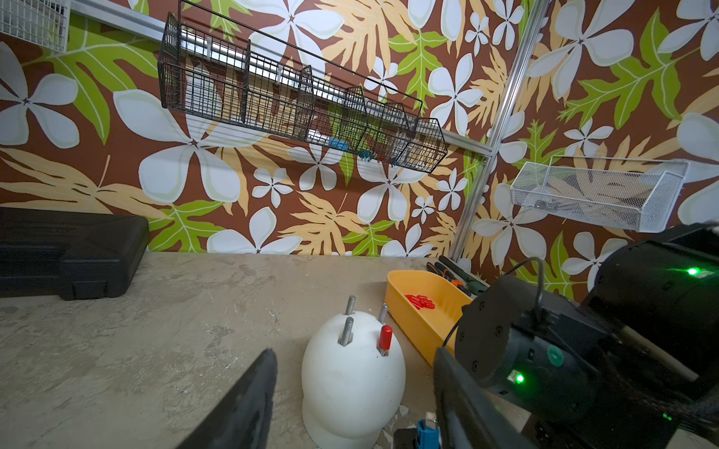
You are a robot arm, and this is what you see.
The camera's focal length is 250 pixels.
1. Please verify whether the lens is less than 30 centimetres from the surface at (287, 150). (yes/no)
No
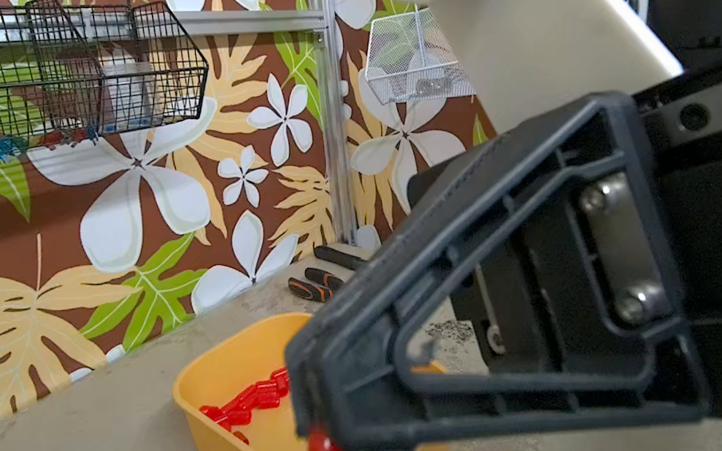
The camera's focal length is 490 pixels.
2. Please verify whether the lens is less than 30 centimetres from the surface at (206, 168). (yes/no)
No
